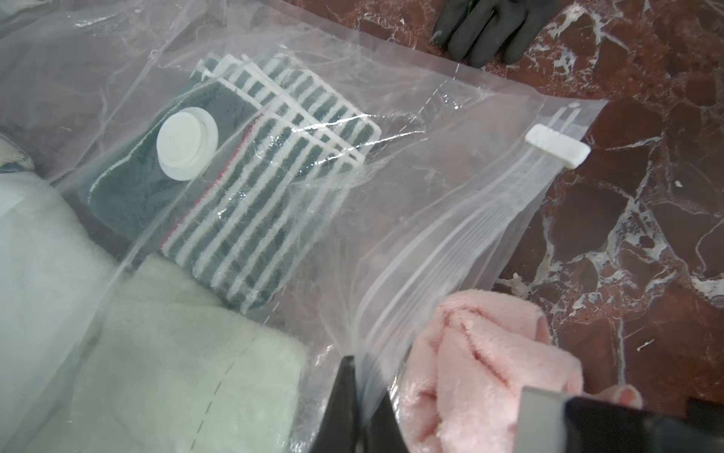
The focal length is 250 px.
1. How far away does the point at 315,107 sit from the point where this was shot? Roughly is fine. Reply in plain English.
24 cm.
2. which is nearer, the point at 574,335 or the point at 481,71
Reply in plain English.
The point at 574,335 is closest.
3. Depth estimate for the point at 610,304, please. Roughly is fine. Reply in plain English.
The point at 610,304 sits about 23 cm away.
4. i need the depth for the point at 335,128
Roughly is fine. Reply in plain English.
About 24 cm.
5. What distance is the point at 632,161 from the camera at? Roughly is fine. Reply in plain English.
Its depth is about 25 cm.
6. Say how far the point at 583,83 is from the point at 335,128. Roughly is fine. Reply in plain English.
approx 26 cm
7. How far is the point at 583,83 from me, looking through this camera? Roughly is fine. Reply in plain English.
27 cm, roughly.
